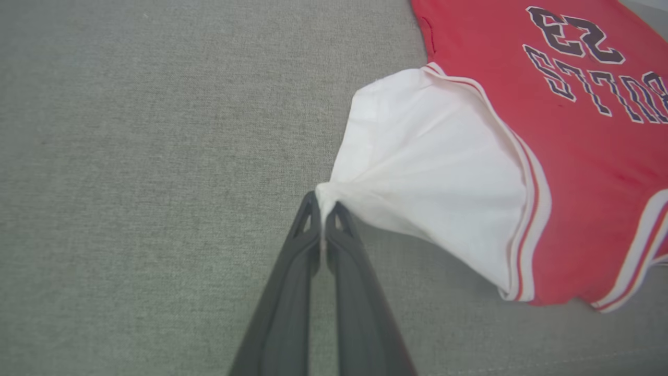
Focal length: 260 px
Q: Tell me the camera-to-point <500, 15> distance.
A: 23.7 cm
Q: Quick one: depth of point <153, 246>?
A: 13.3 cm
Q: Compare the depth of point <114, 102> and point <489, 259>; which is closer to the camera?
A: Point <489, 259>
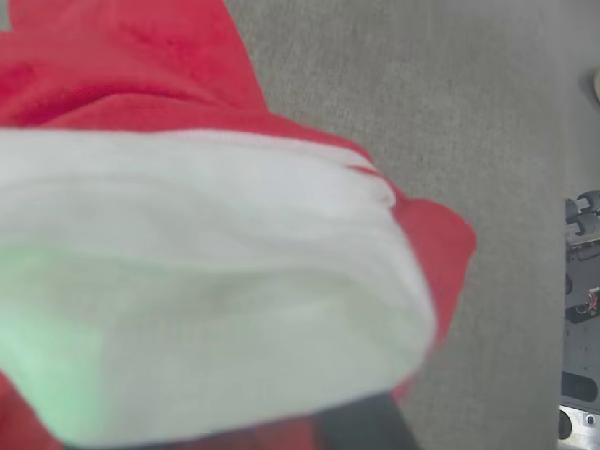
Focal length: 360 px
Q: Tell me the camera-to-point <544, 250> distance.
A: 16.9 cm
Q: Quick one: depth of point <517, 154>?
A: 17.5 cm
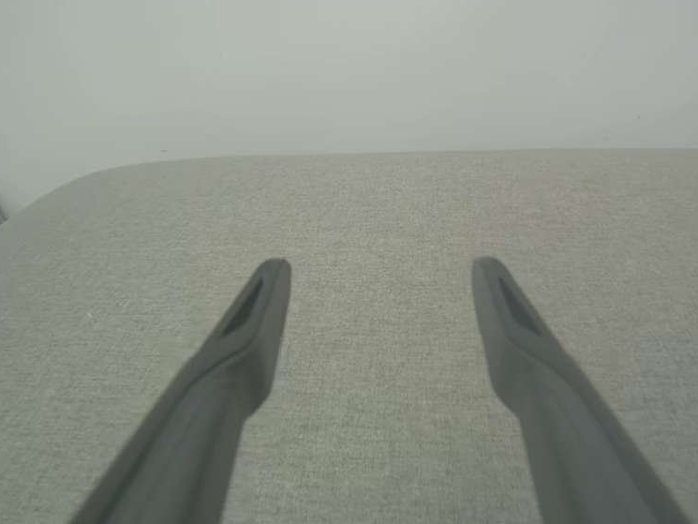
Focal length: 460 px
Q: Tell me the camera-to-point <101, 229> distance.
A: 38.2 cm
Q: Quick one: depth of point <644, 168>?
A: 36.9 cm
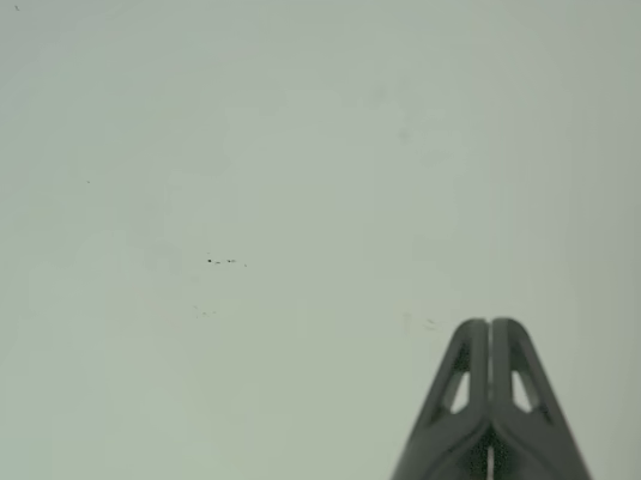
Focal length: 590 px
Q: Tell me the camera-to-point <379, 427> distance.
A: 84.5 cm
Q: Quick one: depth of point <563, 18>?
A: 52.2 cm
